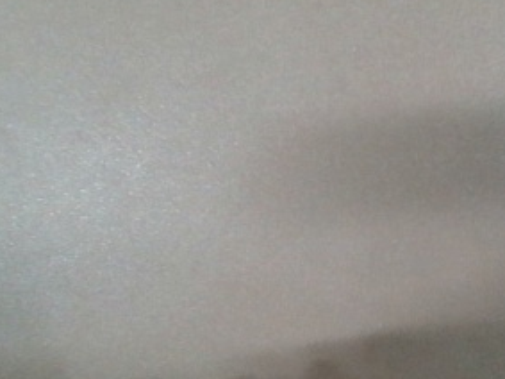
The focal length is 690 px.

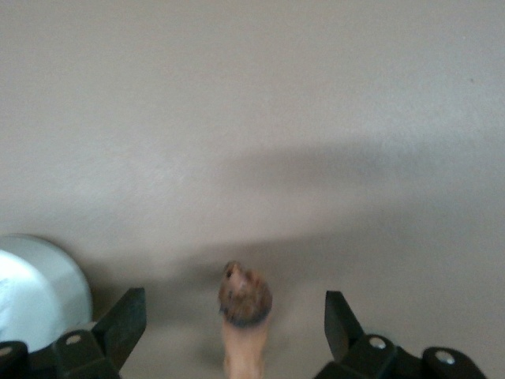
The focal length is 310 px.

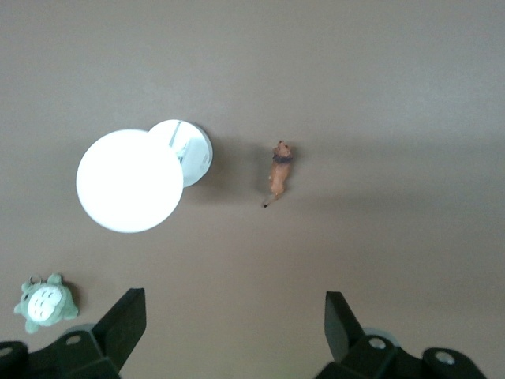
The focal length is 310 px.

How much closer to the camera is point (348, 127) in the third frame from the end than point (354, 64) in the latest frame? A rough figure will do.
0.31 m
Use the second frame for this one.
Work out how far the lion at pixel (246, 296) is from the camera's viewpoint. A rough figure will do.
0.18 m
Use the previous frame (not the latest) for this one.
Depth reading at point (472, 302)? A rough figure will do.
0.25 m
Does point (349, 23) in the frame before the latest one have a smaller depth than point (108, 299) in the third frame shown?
yes
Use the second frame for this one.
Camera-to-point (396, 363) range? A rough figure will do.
0.10 m
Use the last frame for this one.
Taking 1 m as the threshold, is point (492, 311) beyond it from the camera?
no
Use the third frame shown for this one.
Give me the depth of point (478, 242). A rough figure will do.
0.59 m
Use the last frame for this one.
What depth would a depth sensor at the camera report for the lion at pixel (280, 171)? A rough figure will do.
0.51 m
